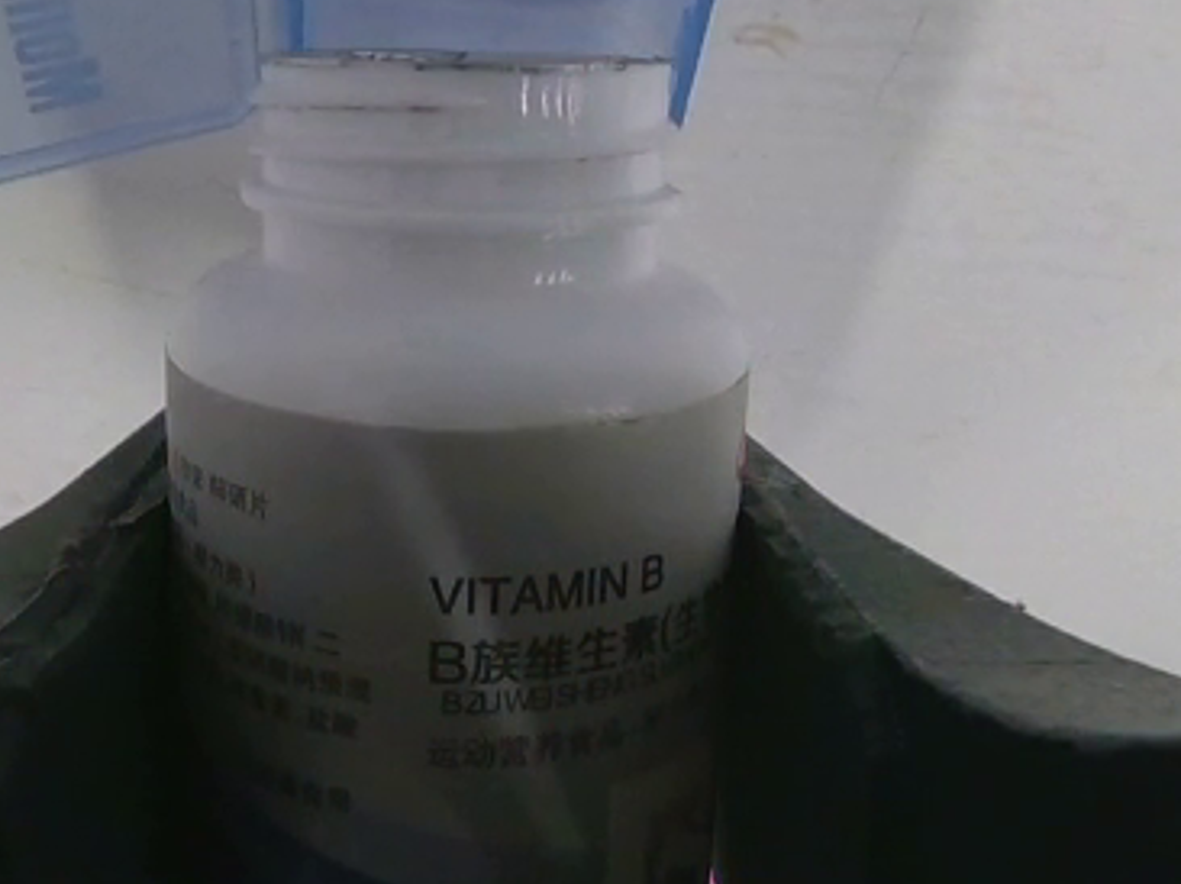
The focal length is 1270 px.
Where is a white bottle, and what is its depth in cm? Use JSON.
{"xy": [456, 411], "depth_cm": 8.9}
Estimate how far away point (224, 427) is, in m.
0.10
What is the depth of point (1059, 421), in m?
0.19
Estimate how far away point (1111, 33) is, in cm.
13.4
